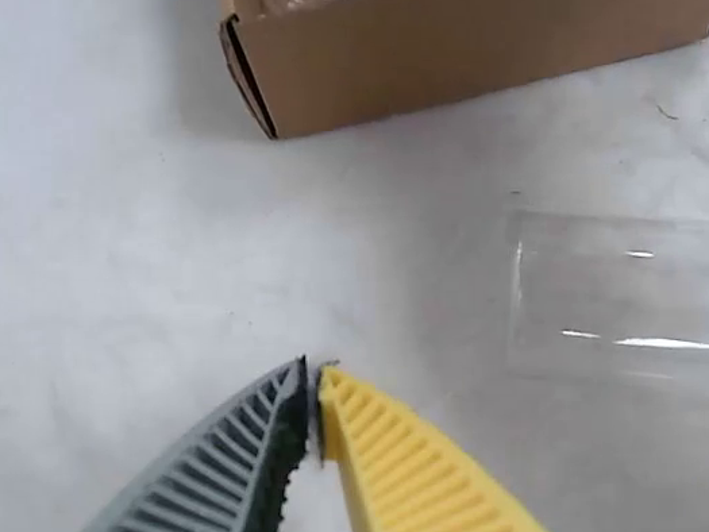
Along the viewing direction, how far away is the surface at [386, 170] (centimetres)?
23.1 centimetres
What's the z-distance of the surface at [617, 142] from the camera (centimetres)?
21.8 centimetres
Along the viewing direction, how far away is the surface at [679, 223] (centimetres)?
20.1 centimetres
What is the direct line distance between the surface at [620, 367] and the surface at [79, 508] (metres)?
0.175 metres
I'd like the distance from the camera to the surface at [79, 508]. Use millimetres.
193 millimetres
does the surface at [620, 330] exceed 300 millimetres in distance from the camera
no
